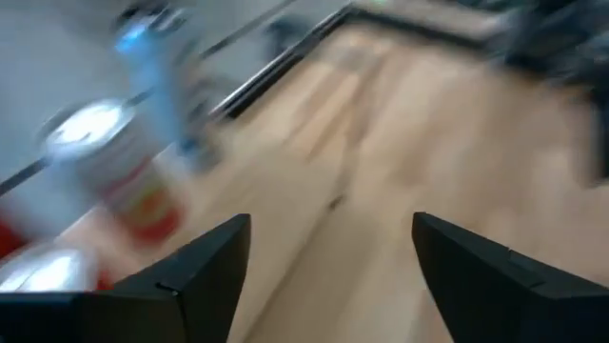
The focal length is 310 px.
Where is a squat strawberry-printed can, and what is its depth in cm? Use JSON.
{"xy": [96, 143], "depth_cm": 19.1}
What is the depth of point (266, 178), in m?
0.335
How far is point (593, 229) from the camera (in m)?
0.360
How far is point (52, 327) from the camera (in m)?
0.036
